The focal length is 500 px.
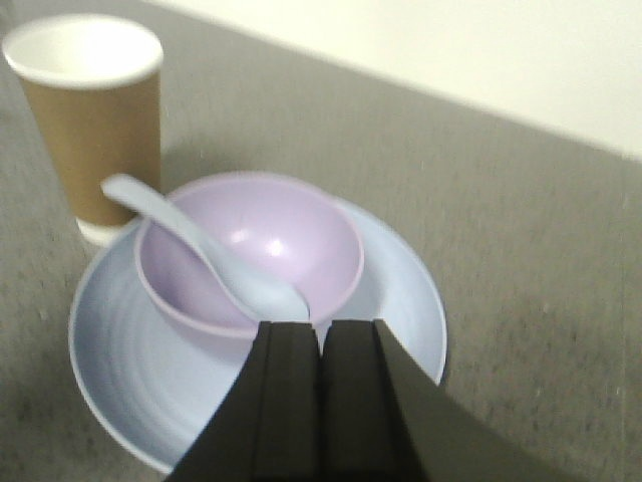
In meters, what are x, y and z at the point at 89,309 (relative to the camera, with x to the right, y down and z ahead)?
(-0.135, 0.050, 0.291)

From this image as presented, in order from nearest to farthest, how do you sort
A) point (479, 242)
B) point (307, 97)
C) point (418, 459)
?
1. point (418, 459)
2. point (479, 242)
3. point (307, 97)

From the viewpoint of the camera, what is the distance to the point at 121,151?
31.2cm

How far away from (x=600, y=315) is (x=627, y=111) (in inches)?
11.27

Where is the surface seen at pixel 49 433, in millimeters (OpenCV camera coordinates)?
(-140, 108, 257)

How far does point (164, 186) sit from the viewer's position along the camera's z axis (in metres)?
0.422

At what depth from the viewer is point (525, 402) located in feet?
1.005

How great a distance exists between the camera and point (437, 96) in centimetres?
61.9

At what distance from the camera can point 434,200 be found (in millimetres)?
452

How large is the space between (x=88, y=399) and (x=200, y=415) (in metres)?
0.057

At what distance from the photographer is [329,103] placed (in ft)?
1.875

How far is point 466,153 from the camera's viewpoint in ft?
1.721

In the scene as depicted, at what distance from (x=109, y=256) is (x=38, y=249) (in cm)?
7.2

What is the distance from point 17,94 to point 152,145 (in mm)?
269

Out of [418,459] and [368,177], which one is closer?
[418,459]

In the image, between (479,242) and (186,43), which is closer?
(479,242)

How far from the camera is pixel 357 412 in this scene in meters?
0.084

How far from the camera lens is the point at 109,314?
299 mm

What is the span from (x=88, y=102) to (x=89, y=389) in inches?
6.09

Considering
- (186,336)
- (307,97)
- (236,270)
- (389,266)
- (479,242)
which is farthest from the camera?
(307,97)

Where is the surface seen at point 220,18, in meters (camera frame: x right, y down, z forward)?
(-0.144, -0.295, 0.716)
